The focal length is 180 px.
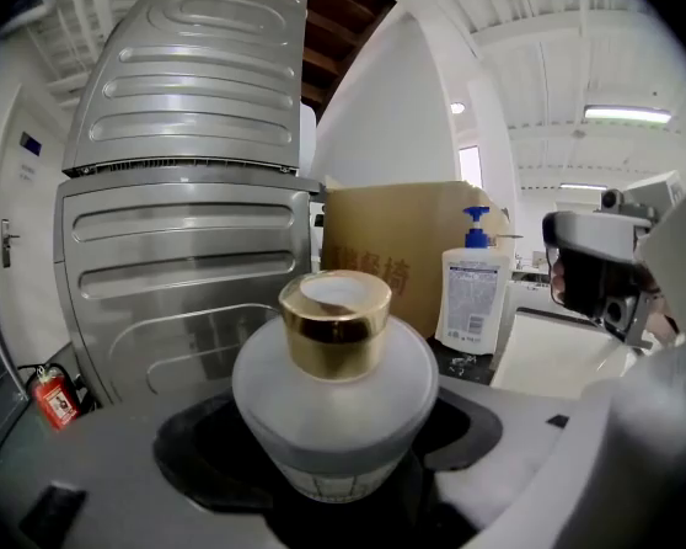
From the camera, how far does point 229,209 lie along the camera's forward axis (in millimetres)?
295

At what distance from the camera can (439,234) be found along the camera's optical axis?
0.382 m

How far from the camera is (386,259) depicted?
490 mm

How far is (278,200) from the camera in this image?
13.80 inches

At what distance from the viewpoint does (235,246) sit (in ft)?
1.019

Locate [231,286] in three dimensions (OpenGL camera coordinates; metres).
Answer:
(-0.209, -0.022, -0.315)

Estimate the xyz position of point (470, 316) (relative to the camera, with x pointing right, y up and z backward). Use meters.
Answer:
(0.173, -0.057, -0.223)

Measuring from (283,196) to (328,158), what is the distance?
1.508 metres

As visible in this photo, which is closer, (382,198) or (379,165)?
(382,198)

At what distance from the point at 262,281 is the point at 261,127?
12.59 inches

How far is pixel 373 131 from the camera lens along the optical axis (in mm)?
1143

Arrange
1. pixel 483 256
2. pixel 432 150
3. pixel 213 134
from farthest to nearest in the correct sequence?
pixel 432 150, pixel 213 134, pixel 483 256

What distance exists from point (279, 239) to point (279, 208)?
64mm

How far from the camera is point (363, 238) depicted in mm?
547

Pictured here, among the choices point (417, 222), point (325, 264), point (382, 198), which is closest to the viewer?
point (417, 222)

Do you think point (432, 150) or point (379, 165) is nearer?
point (432, 150)

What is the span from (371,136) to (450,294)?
1381 millimetres

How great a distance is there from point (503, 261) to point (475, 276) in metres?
0.041

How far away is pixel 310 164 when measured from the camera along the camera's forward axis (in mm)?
450

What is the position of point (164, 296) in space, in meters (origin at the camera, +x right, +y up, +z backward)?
(-0.306, -0.036, -0.238)

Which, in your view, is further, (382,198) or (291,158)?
(382,198)

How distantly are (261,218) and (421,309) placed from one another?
1.354 feet

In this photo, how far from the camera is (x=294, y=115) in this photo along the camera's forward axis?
0.339 meters
